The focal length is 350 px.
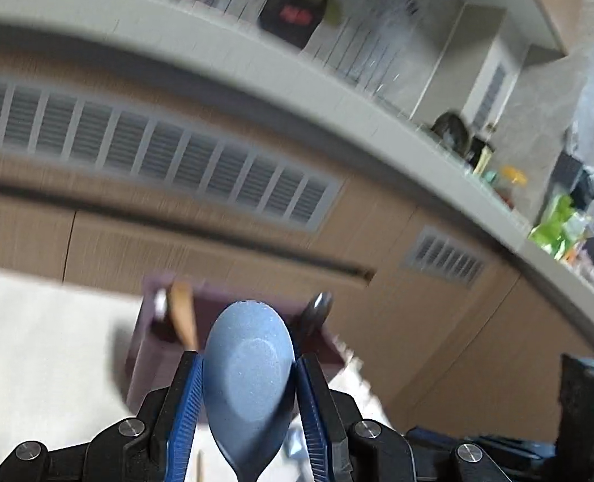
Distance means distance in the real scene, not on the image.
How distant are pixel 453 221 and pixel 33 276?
0.636 metres

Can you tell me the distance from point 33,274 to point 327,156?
37.0 cm

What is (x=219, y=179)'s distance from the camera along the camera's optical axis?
1.182 feet

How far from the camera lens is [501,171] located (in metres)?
0.936

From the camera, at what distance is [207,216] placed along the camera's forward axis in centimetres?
37.7

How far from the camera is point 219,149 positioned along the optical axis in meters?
0.342

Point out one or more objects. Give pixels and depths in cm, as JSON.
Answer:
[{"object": "blue rice spoon", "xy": [248, 397], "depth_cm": 10.6}, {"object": "maroon utensil holder", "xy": [156, 358], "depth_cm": 21.9}]

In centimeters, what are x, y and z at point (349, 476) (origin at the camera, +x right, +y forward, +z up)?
(1.4, 6.7, -5.4)

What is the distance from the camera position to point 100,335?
1.020ft

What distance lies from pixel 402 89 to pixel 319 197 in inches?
32.94

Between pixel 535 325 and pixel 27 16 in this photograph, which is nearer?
pixel 27 16

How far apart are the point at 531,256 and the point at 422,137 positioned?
0.489 metres

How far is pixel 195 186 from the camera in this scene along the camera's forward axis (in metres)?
0.353

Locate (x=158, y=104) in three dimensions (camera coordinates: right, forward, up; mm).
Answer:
(-125, 292, 132)

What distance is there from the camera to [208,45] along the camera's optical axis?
0.263 m

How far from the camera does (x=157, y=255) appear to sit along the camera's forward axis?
1.230 ft

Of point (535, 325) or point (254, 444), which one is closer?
point (254, 444)

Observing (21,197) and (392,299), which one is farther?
(392,299)
